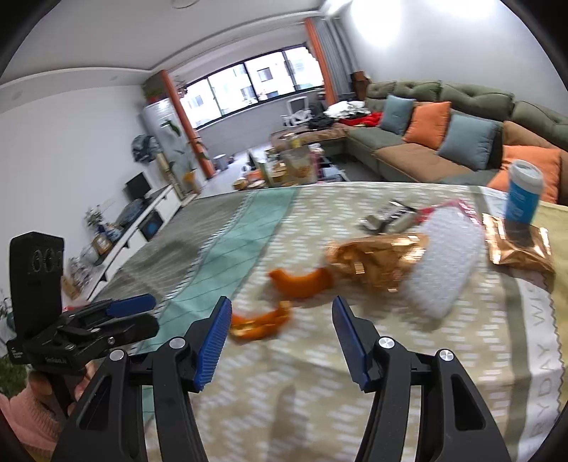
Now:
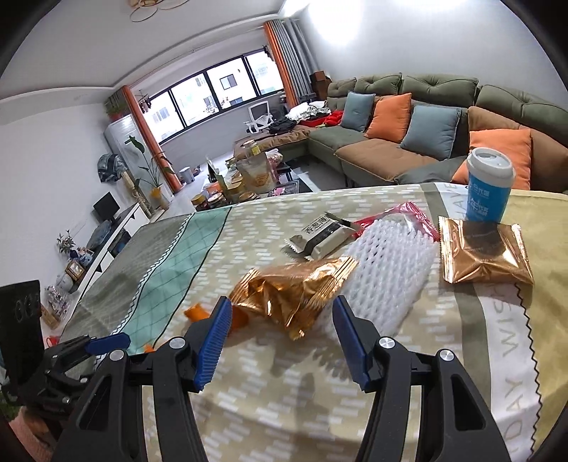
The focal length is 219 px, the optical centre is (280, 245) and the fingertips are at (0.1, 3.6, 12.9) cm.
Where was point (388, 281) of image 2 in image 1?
[451, 257]
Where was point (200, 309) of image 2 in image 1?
[281, 273]
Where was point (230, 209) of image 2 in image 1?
[298, 189]
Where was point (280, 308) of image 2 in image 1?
[369, 270]
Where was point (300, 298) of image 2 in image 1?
[389, 260]
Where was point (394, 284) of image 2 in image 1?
[456, 260]
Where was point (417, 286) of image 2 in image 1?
[473, 262]
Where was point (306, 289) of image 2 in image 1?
[396, 252]
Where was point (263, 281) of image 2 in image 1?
[351, 247]
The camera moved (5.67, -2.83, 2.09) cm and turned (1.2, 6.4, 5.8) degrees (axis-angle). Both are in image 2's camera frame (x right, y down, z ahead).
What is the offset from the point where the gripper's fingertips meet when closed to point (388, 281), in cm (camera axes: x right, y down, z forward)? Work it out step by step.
Same point in image 1: (451, 257)
Lens distortion: too large to triangulate
Estimated depth ≈ 13.9 cm
Right of the camera ≈ 7.5 cm
Down from the camera ≈ 2.6 cm
Offset = (right, down, depth) - fingertips = (7.5, 2.6, 13.9) - (0.1, 3.6, 12.9) = (7.4, -1.0, 1.0) cm
Between the fingers? no
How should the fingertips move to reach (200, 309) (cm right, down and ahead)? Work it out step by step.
Same point in image 1: (281, 273)
Lens distortion: too large to triangulate
Estimated depth ≈ 18.5 cm
Right of the camera ≈ -7.4 cm
Down from the camera ≈ 5.9 cm
Offset = (right, down, depth) - fingertips = (-7.4, 5.9, 18.5) - (0.1, 3.6, 12.9) = (-7.5, 2.3, 5.6) cm
Between the fingers? no
